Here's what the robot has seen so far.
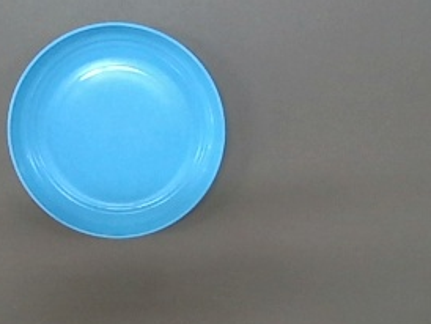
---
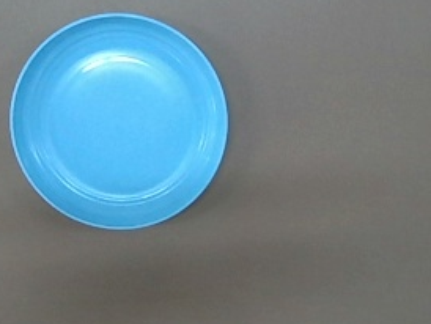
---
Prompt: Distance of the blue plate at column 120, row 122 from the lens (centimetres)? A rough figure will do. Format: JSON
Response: {"answer_cm": 56}

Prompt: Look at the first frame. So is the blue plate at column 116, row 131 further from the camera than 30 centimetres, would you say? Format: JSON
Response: {"answer": true}

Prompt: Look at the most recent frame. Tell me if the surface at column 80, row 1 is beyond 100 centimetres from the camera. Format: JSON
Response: {"answer": false}

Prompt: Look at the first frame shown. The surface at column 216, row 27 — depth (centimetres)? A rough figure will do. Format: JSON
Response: {"answer_cm": 56}

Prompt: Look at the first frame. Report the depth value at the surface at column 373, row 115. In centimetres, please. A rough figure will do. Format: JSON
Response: {"answer_cm": 59}

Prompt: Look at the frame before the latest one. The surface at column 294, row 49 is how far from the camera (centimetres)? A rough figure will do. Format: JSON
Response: {"answer_cm": 57}

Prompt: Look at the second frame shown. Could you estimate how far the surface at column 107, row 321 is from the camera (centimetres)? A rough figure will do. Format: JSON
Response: {"answer_cm": 60}

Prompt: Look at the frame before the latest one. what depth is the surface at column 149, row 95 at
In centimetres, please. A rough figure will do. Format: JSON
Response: {"answer_cm": 56}

